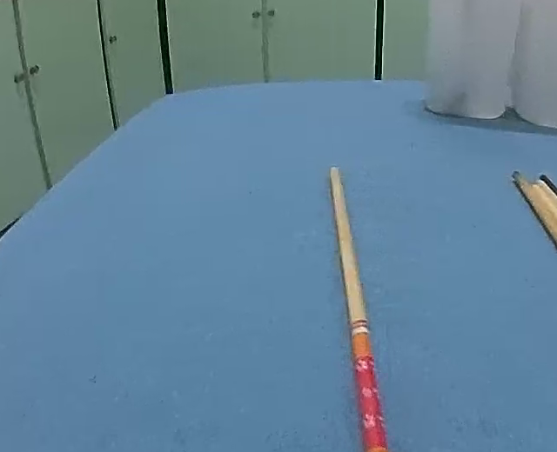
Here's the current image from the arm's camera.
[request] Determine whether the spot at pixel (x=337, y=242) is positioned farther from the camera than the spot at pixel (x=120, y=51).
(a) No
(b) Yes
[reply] a
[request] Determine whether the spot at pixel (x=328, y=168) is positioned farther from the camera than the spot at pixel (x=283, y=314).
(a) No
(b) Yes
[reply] b
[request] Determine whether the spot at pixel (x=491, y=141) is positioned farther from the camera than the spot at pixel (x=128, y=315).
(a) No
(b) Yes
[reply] b
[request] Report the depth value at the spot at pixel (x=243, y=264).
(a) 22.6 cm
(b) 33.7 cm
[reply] a
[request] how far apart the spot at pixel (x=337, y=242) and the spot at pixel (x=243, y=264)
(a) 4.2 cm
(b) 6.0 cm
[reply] a
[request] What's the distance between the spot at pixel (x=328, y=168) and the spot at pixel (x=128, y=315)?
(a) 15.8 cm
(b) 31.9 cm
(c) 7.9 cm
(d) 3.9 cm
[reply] a
